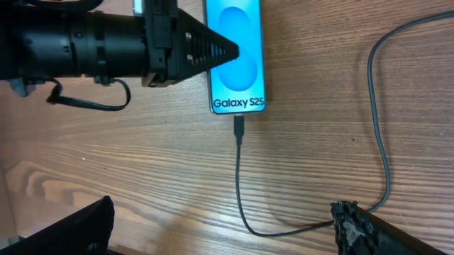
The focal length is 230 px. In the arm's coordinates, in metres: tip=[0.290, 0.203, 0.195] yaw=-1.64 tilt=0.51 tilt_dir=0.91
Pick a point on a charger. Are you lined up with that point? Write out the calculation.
Charger: pixel (239, 127)
Spot straight below the gripper: (298, 132)
Offset right in the image ~ -0.075 m
Offset up in the image ~ 0.003 m
Image right, in the arm's axes = (cos(yaw), sin(yaw)) = (cos(-1.64), sin(-1.64)) = (-0.069, -0.998)
Image up, in the arm's axes = (-sin(yaw), cos(yaw)) = (0.998, -0.069)
Move = offset right * image right + offset up * image up = -0.075 * (-0.069, -0.998) + 0.003 * (0.998, -0.069) = (0.008, 0.075) m
Target = tip + move = (0.290, 0.203) + (0.008, 0.075) = (0.298, 0.278) m
Length of the move = sqrt(0.008**2 + 0.075**2) = 0.075 m
Lined up (within 0.02 m)? 0.075 >= 0.02, so no
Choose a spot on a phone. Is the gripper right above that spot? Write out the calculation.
Phone: pixel (237, 78)
Spot straight below the gripper: (298, 132)
Offset right in the image ~ -0.065 m
Offset up in the image ~ 0.064 m
Image right, in the arm's axes = (cos(yaw), sin(yaw)) = (cos(-1.64), sin(-1.64)) = (-0.069, -0.998)
Image up, in the arm's axes = (-sin(yaw), cos(yaw)) = (0.998, -0.069)
Move = offset right * image right + offset up * image up = -0.065 * (-0.069, -0.998) + 0.064 * (0.998, -0.069) = (0.068, 0.060) m
Target = tip + move = (0.290, 0.203) + (0.068, 0.060) = (0.358, 0.263) m
Length of the move = sqrt(0.068**2 + 0.060**2) = 0.091 m
Lined up (within 0.02 m)? 0.091 >= 0.02, so no
